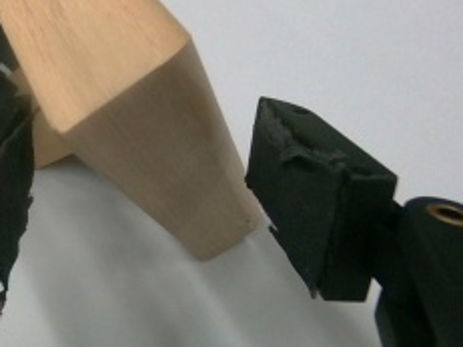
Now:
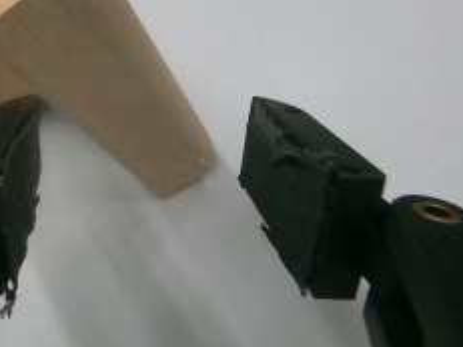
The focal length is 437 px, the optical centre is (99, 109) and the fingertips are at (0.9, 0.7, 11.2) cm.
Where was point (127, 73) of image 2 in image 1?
[200, 155]
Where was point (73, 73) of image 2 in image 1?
[148, 161]
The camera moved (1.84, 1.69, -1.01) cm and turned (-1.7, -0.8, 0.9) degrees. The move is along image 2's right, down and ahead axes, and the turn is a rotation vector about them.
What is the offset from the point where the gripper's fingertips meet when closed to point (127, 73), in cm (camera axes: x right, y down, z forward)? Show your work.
Match in image 1: (200, 155)
Lens distortion: small
Without the rotation = (200, 155) rotated by (1.7, 0.8, -0.9) degrees = (207, 140)
Parallax in x = 207 - 127 = 80 px
Pixels from centre = 207 - 99 = 108 px
Depth = (focal length · move right - pixels from centre · move ahead) / parallax = (437 · 1.84 - 108 · (-1.01)) / 80 = (804.08 - (-109.08)) / 80 = 913.16 / 80 = 11.4 cm
Right of the camera = (x - centre x) · depth / focal length = (127 - 99) · 11.4 / 437 = 0.7 cm
Down from the camera = (y - centre y) · depth / focal length = (73 - 109) · 11.4 / 437 = -0.9 cm
From the fingertips = (right, down, depth) - fingertips = (0.7, -0.9, 11.4) - (0.9, 0.7, 11.2) = (-0.2, -1.6, 0.2) cm
If I closed now, would that point be between the fingertips? maybe
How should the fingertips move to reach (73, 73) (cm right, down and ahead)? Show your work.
Match in image 1: (148, 161)
Lens distortion: small
Without the rotation = (148, 161) rotated by (1.7, 0.8, -0.9) degrees = (155, 147)
Parallax in x = 155 - 73 = 82 px
Pixels from centre = 155 - 99 = 56 px
Depth = (focal length · move right - pixels from centre · move ahead) / parallax = (437 · 1.84 - 56 · (-1.01)) / 82 = (804.08 - (-56.56)) / 82 = 860.64 / 82 = 10.5 cm
Right of the camera = (x - centre x) · depth / focal length = (73 - 99) · 10.5 / 437 = -0.6 cm
Down from the camera = (y - centre y) · depth / focal length = (73 - 109) · 10.5 / 437 = -0.9 cm
From the fingertips = (right, down, depth) - fingertips = (-0.6, -0.9, 10.5) - (0.9, 0.7, 11.2) = (-1.5, -1.6, -0.7) cm
If I closed now, would that point be between the fingertips? maybe
